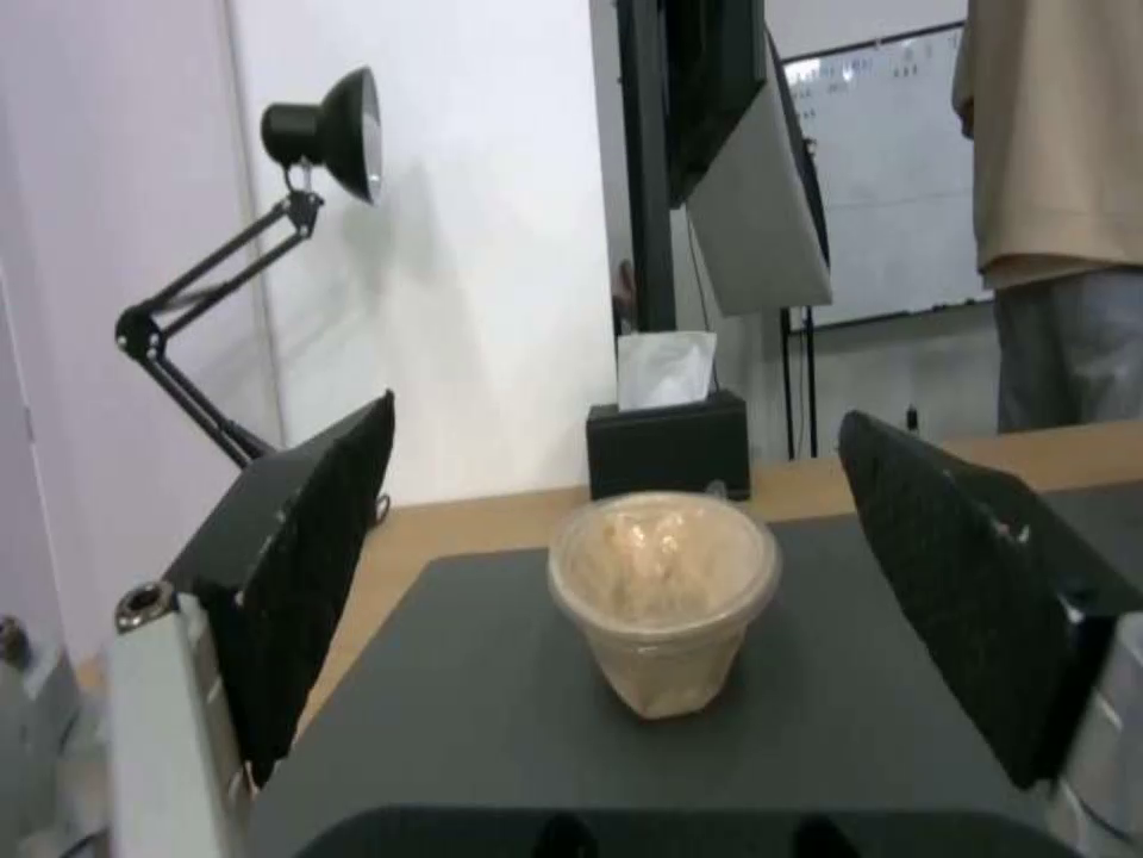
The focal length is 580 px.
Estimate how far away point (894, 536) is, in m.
0.11
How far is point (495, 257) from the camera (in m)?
0.88
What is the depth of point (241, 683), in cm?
7.7
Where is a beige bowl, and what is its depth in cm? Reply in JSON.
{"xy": [664, 576], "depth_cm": 46.2}
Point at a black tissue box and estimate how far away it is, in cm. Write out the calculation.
Location: (680, 448)
Opposite edges: (589, 450), (748, 445)
Apparent span = sqrt((748 - 589)**2 + (450 - 445)**2) = 159 px
Real span ~ 19.8 cm
Distance = focal length * real span / apparent span = 580 * 19.8 / 159 = 72.2 cm
